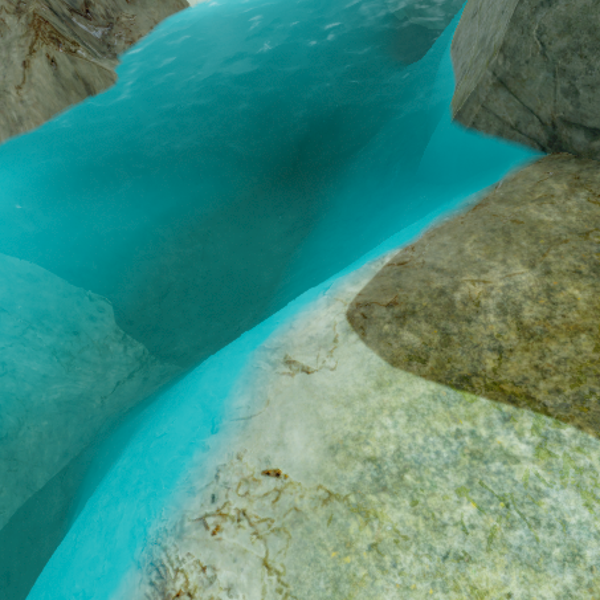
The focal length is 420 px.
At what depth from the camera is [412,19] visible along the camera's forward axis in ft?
75.9

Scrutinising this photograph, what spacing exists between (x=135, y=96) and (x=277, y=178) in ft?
18.4

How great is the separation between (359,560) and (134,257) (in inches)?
487

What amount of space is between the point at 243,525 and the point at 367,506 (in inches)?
59.5

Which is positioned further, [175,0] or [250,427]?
[175,0]

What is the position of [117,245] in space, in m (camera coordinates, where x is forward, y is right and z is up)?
(14.05, -6.27, 1.83)

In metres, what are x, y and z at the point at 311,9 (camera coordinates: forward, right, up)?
(17.61, 0.38, 11.56)

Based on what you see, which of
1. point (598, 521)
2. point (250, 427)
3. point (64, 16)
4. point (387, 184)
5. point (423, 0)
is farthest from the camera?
point (423, 0)

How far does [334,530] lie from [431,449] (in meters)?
1.48

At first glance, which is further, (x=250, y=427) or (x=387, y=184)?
(x=387, y=184)

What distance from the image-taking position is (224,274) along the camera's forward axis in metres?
15.0

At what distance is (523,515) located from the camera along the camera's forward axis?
4.61 m

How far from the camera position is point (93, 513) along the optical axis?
244 inches

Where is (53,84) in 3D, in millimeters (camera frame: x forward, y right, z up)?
(12423, -7424, 6456)

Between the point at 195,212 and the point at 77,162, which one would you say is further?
the point at 195,212

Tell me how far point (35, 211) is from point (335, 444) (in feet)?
40.7

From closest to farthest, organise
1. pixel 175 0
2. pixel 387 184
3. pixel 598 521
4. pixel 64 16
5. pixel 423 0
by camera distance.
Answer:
pixel 598 521, pixel 387 184, pixel 64 16, pixel 175 0, pixel 423 0

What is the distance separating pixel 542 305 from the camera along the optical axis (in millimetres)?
6136

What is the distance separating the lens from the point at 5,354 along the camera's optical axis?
11.1m

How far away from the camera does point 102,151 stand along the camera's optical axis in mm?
13696

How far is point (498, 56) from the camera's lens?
7.92 m

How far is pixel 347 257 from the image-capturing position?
1131 centimetres

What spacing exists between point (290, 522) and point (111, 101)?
13.7 metres
